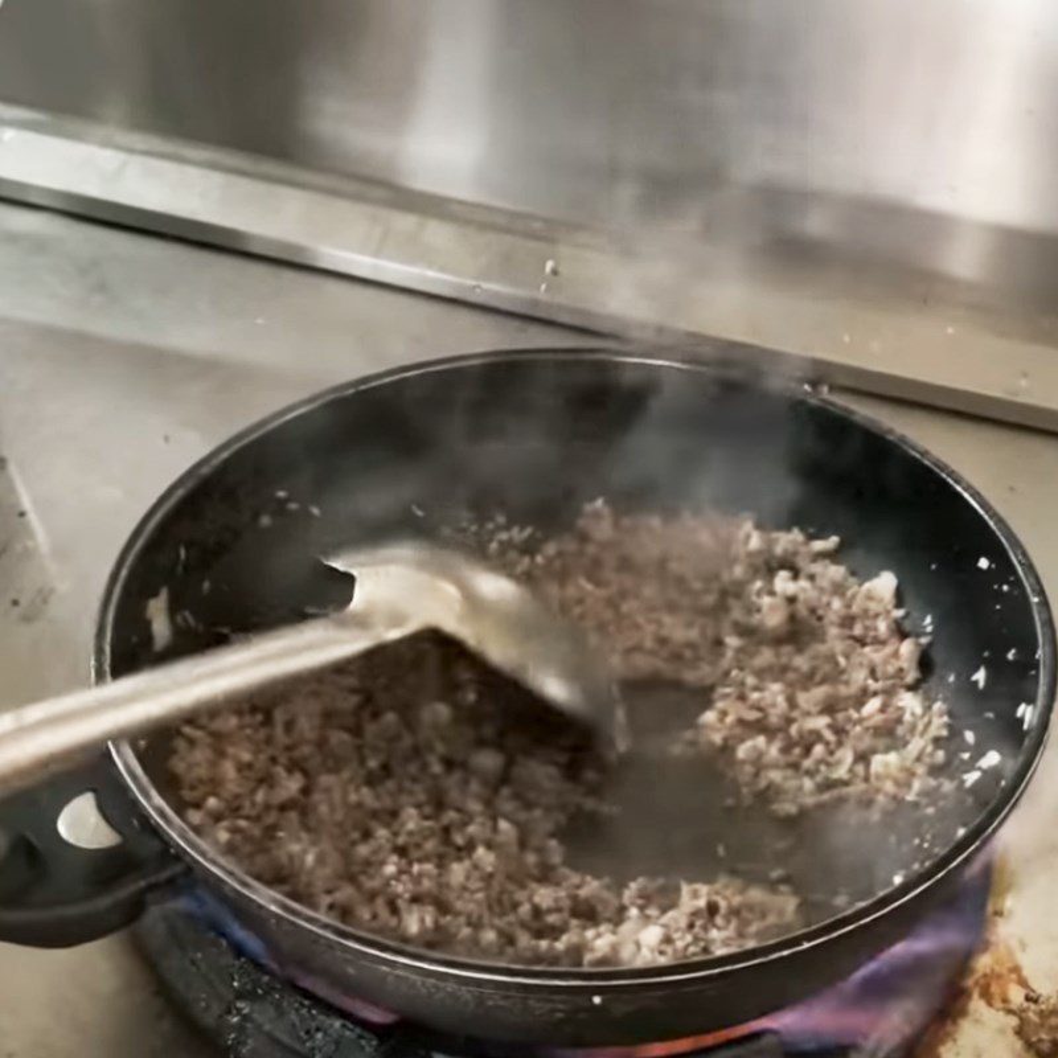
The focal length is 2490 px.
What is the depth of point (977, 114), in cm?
95.1
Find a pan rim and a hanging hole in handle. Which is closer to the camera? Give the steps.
Pan rim: at (523, 972), depth ~ 69.4 cm
Hanging hole in handle: at (86, 824), depth ~ 84.3 cm
Comparison: 69.4 < 84.3
Closer: pan rim
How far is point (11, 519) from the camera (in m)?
0.959
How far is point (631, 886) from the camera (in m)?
0.823
